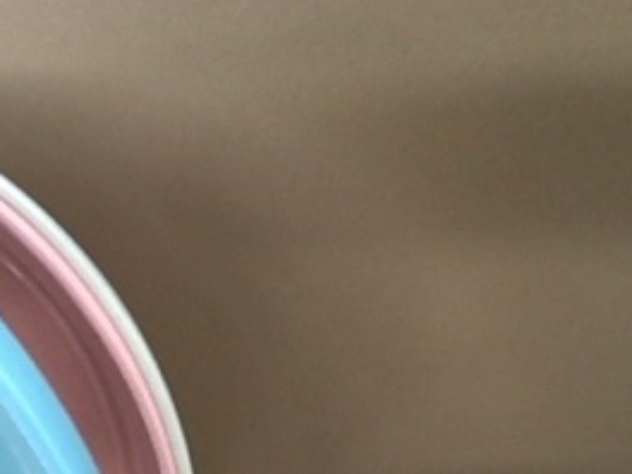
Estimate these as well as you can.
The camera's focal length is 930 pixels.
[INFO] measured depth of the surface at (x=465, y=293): 21.0 centimetres
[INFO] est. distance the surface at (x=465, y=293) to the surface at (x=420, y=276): 1.1 centimetres
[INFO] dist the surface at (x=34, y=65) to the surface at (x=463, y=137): 9.6 centimetres
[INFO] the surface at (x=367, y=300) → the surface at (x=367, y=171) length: 2.9 centimetres
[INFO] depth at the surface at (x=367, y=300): 21.3 centimetres
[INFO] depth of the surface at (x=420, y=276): 21.0 centimetres
